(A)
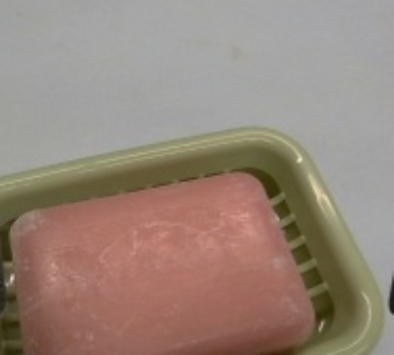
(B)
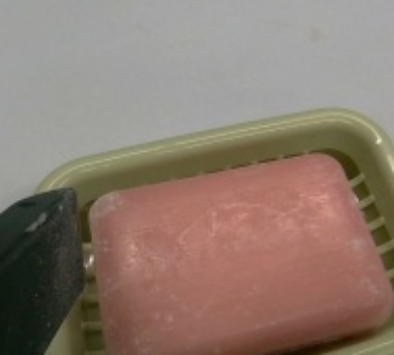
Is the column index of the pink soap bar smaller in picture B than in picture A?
no
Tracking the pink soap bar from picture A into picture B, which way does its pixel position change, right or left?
right
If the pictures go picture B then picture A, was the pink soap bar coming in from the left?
no
